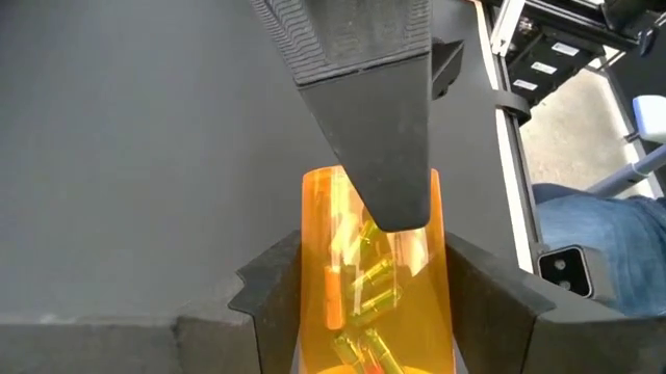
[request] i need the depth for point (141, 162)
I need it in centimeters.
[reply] 26.2 centimeters.
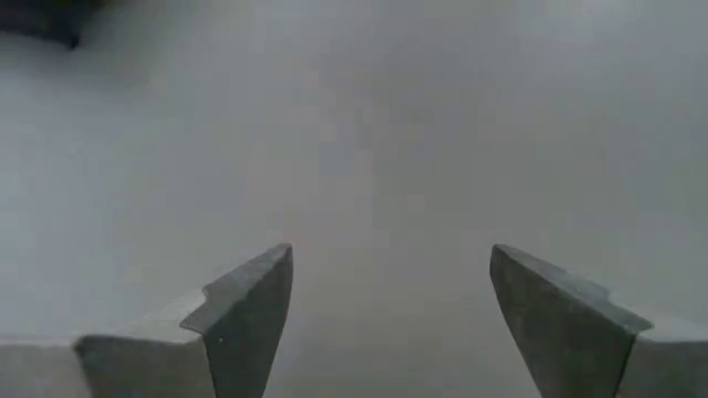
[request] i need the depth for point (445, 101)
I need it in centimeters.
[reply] 21.7 centimeters.
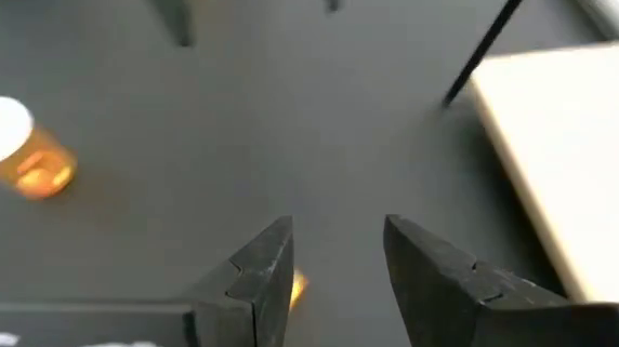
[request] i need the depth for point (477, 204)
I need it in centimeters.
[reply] 28.7 centimeters.
